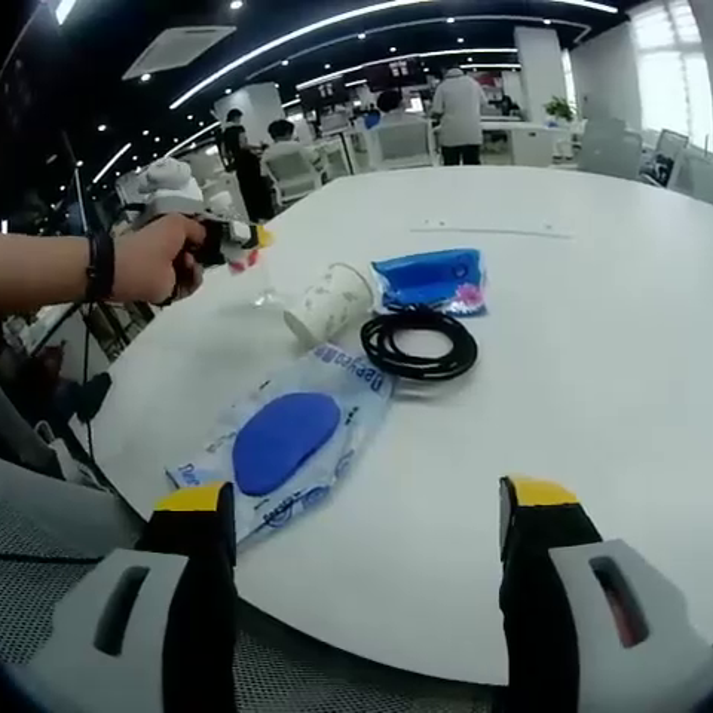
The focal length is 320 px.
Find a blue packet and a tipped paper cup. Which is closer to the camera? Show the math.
Blue packet: at (431, 278), depth: about 35.4 cm
Tipped paper cup: at (330, 303), depth: about 31.8 cm
Compare the depths: 31.8 < 35.4
Closer to the camera: tipped paper cup
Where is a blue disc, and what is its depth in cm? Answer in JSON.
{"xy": [282, 440], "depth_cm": 25.1}
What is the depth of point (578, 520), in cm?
6.7
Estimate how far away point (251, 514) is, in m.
0.205
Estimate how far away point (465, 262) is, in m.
0.335
